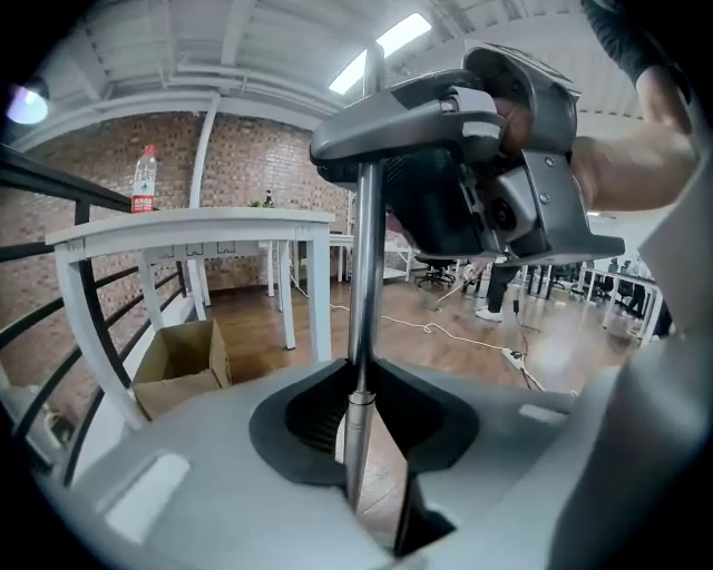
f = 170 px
Measure pixel x=452, y=312 to pixel x=390, y=284, straight line.
(A) 1.96 meters
(B) 1.13 meters
B

what depth is pixel x=318, y=256 at
(A) 1.89 meters
(B) 0.22 meters
(C) 0.92 meters
(D) 0.44 meters
D

Need depth of pixel x=265, y=165 from the camera.
(A) 1.60 meters
(B) 2.35 meters
(C) 3.44 meters
(D) 5.03 meters
A

